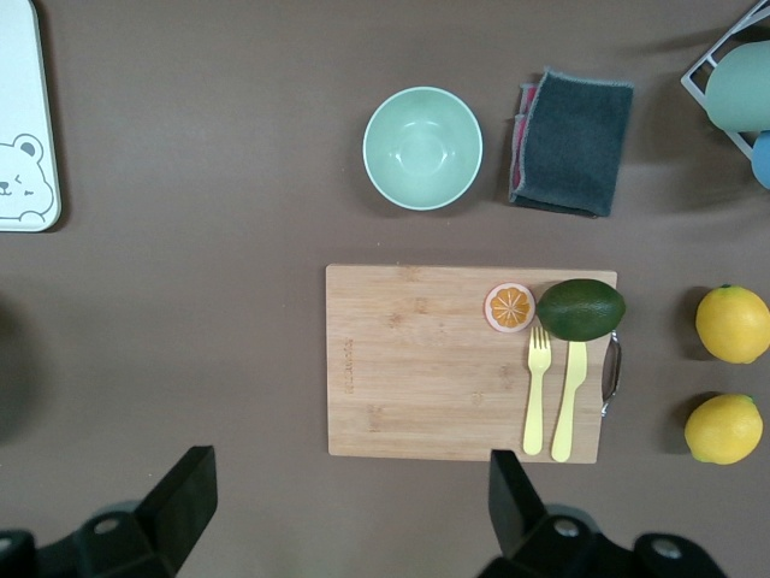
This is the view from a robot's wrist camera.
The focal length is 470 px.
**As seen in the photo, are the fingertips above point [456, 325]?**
no

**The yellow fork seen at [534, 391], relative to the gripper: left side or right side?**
right

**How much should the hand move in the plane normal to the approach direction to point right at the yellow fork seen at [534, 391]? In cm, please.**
18.9 to the right, 10.5 down

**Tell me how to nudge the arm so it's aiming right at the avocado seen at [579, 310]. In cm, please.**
21.0 to the right, 0.4 up

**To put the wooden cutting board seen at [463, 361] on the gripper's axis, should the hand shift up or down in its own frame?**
down

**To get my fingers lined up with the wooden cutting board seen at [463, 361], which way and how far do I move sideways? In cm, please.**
10.4 to the right

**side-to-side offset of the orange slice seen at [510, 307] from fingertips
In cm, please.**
15.5 to the right

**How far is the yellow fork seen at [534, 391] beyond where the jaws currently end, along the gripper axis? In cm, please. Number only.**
37.8

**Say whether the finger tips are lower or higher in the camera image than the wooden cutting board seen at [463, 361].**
lower

